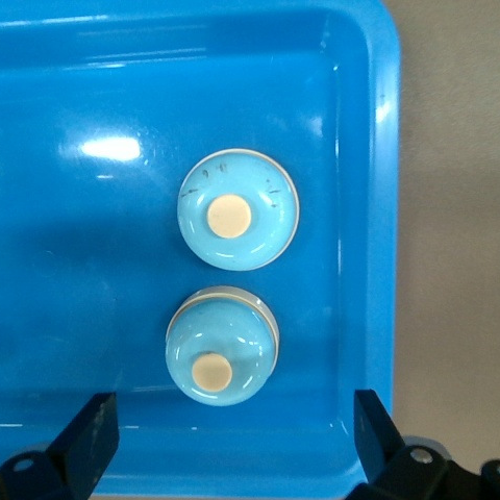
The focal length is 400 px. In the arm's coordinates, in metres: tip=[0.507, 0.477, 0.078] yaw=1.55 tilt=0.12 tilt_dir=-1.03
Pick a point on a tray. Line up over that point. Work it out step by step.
Tray: pixel (73, 111)
Going straight down, the gripper lands at: (246, 357)
Error right in the image ~ -0.098 m
Error up in the image ~ 0.125 m
Image right, in the arm's axes = (cos(yaw), sin(yaw)) = (cos(1.55), sin(1.55)) = (0.021, 1.000)
Image up, in the arm's axes = (-sin(yaw), cos(yaw)) = (-1.000, 0.021)
Move = error right * image right + error up * image up = -0.098 * (0.021, 1.000) + 0.125 * (-1.000, 0.021) = (-0.127, -0.095) m
Goal = tip + move = (0.507, 0.477) + (-0.127, -0.095) = (0.380, 0.382) m
Length of the move = sqrt((-0.127)**2 + (-0.095)**2) = 0.159 m
Already lined up (within 0.02 m)? 0.159 >= 0.02, so no
